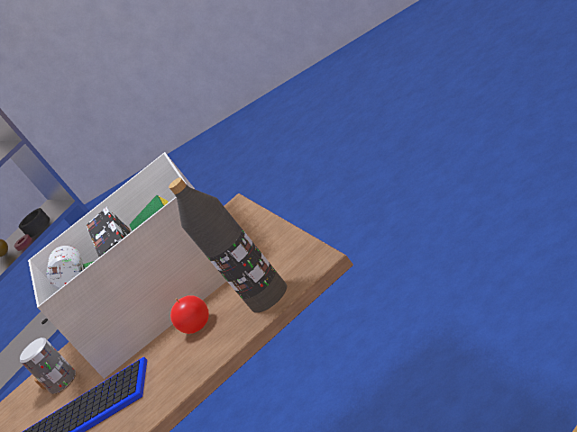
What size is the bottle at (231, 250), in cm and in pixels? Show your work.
Real span ≈ 31.8 cm
Endpoints: (173, 181), (275, 303)
Span in the image = √((275 − 173)² + (303 − 181)²) = 159 px
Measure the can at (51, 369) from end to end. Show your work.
Real span ≈ 12.3 cm
Endpoints: (28, 345), (67, 385)
Span in the image = √((67 − 28)² + (385 − 345)²) = 56 px
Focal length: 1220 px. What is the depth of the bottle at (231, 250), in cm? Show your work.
Distance = focal length × real span / span in the image = 1220 × 31.8 / 159 = 244.0 cm
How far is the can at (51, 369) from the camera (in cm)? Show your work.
Distance = focal length × real span / span in the image = 1220 × 12.3 / 56 = 268.0 cm
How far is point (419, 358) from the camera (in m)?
3.427
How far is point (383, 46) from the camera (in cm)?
550.8
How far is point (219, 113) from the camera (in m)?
6.054
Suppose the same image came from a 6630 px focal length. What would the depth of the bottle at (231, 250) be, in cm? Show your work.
Distance = focal length × real span / span in the image = 6630 × 31.8 / 159 = 1326.0 cm
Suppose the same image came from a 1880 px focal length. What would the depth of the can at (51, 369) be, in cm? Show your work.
Distance = focal length × real span / span in the image = 1880 × 12.3 / 56 = 412.9 cm
